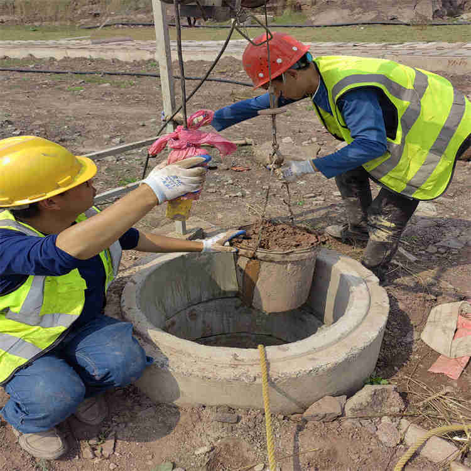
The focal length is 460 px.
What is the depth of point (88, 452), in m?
2.023
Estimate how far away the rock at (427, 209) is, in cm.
426.6
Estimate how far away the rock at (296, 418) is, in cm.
217.4
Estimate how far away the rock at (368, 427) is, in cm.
216.0
